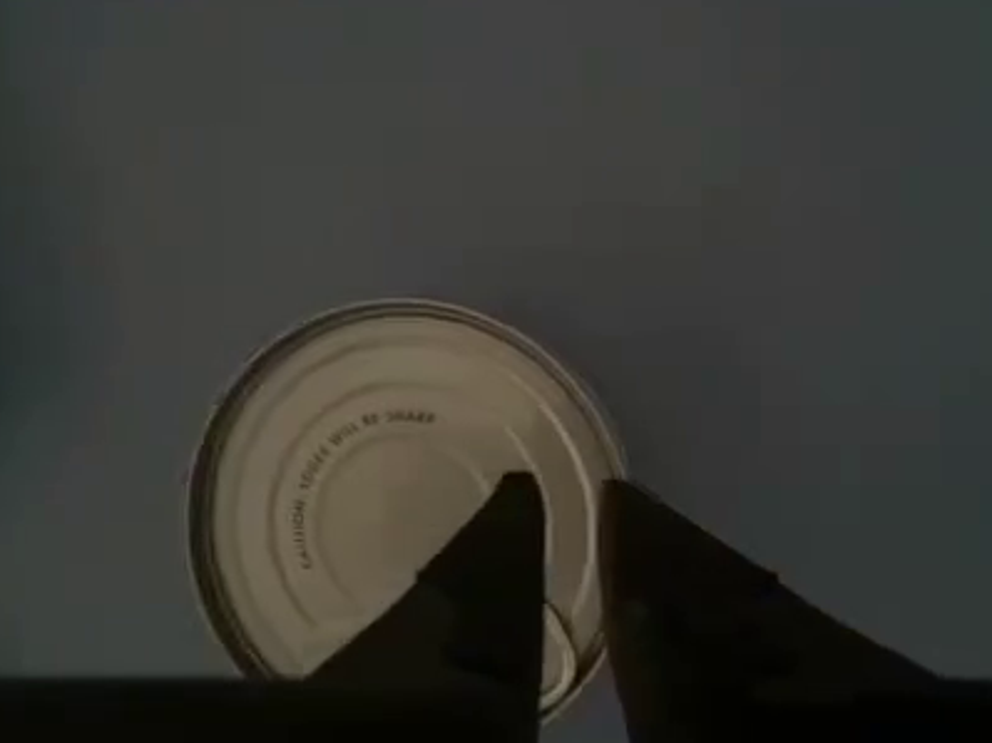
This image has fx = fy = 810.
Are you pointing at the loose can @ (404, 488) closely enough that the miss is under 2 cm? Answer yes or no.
no
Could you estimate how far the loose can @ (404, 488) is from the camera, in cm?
~15 cm
